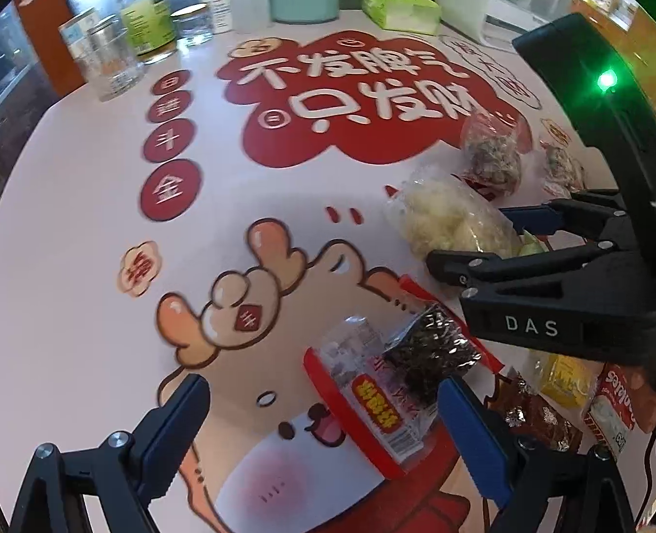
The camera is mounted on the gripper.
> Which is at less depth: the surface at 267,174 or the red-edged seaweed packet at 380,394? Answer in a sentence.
The red-edged seaweed packet at 380,394 is nearer the lens.
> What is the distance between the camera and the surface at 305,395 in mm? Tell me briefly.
Estimated at 141 mm.
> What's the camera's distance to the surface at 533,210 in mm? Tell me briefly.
About 149 mm from the camera.
